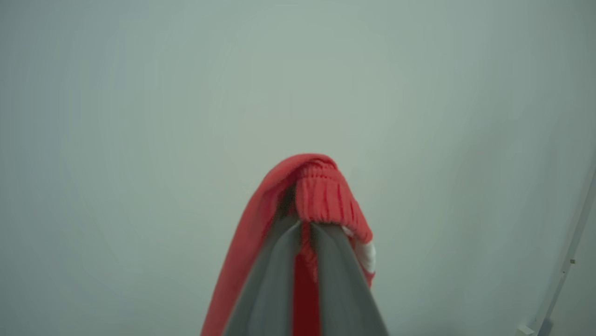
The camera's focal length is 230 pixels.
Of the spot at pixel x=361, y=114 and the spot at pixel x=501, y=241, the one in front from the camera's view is the spot at pixel x=361, y=114.
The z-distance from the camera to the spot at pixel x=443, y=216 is 24 in.
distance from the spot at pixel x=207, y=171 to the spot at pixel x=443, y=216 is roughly 23 in
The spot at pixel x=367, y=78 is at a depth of 18 in.
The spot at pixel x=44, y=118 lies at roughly 13 in from the camera.
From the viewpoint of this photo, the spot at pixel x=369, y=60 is 18 in away.
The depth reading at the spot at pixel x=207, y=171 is 17 in.
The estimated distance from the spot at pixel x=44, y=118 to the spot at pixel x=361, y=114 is 21 in.
